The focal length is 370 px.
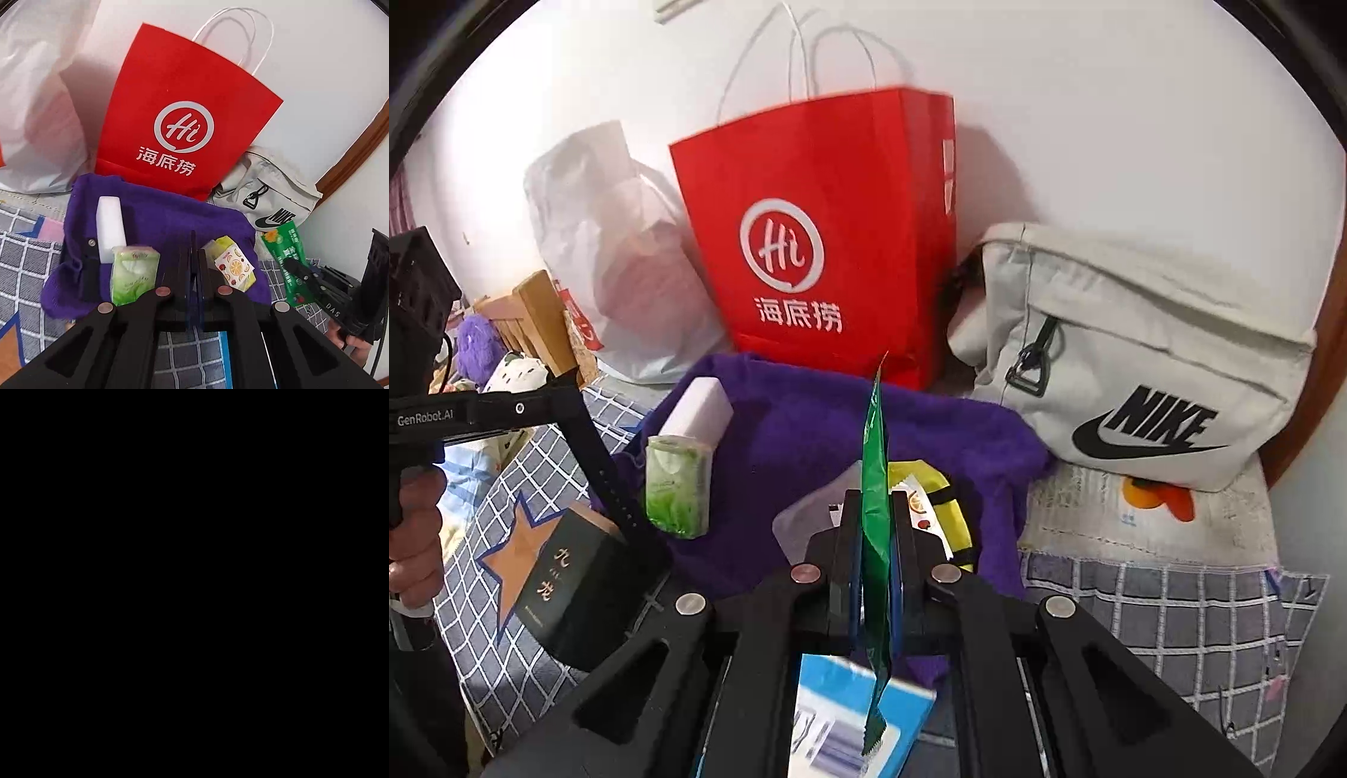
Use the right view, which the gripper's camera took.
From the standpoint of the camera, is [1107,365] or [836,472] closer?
[1107,365]

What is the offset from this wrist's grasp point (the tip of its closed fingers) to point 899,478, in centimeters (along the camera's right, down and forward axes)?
(1.5, 1.2, 11.8)

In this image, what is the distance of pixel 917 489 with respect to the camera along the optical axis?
22.9 cm

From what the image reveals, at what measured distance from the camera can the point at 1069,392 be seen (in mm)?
243

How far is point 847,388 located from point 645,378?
255mm

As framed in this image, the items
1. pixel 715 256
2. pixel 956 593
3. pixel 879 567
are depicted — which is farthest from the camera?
pixel 715 256

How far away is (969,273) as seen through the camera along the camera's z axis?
316mm

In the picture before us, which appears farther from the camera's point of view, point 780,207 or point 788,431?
point 788,431

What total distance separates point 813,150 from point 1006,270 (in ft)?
0.53

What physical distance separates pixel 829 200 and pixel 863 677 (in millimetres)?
289

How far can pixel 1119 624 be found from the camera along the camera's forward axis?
0.18 m

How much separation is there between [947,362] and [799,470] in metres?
0.18

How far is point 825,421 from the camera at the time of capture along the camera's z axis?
33.8 cm

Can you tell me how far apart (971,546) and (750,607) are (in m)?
0.18

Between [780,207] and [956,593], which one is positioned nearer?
[956,593]

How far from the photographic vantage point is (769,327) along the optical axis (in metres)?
0.35

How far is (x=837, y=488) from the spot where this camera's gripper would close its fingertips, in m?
0.13

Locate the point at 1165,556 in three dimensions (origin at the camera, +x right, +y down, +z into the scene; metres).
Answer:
(0.229, 0.118, 0.207)

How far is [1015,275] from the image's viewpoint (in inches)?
9.42

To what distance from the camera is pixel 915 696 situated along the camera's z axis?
132 mm

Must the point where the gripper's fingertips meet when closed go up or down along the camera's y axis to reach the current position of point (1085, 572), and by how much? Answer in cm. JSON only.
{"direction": "down", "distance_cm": 8.1}

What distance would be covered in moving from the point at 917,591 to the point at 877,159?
0.778 feet

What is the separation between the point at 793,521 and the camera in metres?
0.26

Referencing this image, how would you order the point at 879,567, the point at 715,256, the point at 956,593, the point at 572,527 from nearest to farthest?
the point at 956,593 → the point at 879,567 → the point at 572,527 → the point at 715,256

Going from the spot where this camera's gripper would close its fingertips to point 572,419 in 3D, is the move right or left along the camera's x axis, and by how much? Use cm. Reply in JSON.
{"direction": "left", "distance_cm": 15.6}

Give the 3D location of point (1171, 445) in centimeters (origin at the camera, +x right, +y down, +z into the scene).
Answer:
(22.8, 2.9, 21.7)

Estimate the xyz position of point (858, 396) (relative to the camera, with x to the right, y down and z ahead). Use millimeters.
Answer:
(-15, -10, 327)
